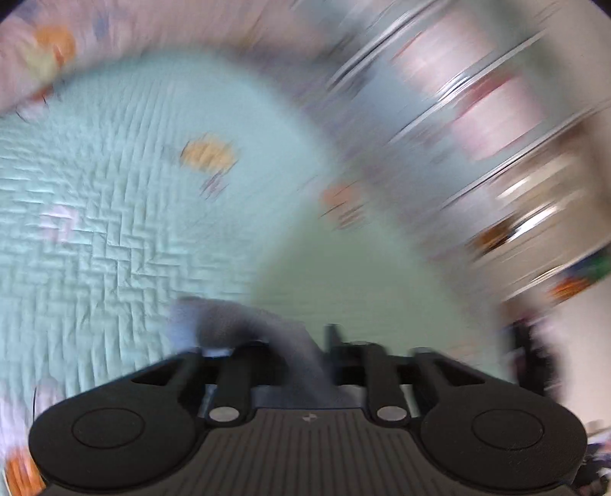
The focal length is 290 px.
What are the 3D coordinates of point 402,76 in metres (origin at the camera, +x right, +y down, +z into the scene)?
(0.711, -1.422, 1.750)

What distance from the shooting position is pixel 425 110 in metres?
1.845

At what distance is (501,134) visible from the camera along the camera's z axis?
169.5cm

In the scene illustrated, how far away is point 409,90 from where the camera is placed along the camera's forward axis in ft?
5.902

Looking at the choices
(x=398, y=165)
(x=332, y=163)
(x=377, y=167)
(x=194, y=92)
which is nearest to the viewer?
(x=194, y=92)

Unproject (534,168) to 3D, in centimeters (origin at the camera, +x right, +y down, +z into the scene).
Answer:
(191.9, -81.1, 175.9)

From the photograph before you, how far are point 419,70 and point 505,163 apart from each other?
1022mm

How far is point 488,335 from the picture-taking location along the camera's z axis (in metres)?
0.988

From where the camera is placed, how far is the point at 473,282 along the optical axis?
114.9cm

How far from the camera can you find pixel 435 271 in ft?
2.765

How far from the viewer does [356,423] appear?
60mm

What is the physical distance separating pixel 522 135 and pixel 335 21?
1719 millimetres

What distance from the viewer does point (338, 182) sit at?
0.676m

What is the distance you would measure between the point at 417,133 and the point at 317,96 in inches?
54.93

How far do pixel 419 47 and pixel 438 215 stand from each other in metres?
1.430

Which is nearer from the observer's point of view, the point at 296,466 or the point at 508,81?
the point at 296,466

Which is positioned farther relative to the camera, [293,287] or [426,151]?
[426,151]
